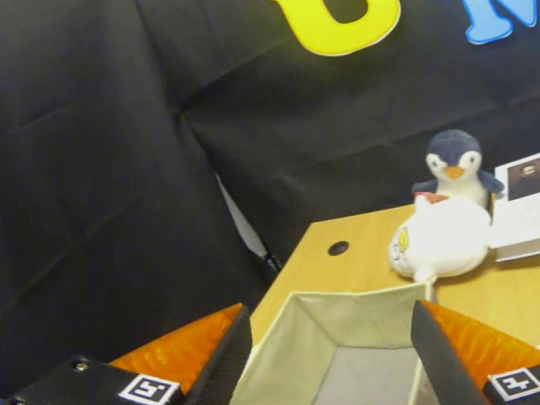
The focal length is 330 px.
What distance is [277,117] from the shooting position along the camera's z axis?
0.866 m

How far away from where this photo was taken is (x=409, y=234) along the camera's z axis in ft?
1.601

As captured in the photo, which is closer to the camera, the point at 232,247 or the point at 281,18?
the point at 281,18

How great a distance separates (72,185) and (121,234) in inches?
7.47

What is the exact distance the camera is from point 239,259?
1.053m

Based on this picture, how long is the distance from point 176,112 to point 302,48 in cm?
46.6

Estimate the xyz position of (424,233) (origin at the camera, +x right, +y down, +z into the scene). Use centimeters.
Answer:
(23.6, 5.8, 46.3)

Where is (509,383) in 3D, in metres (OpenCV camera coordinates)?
(0.062, 0.060, 0.058)

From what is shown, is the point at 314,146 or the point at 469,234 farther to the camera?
the point at 314,146

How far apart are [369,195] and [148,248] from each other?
622 millimetres

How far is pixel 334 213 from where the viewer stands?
3.120 feet

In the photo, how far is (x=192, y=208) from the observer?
96.1 centimetres

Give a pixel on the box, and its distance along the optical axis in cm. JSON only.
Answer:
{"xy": [335, 388], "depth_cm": 39.2}

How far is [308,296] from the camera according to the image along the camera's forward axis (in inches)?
14.94

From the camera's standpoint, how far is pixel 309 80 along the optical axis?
76.3cm

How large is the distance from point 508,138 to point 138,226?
95.8 cm

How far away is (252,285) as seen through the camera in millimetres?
1072
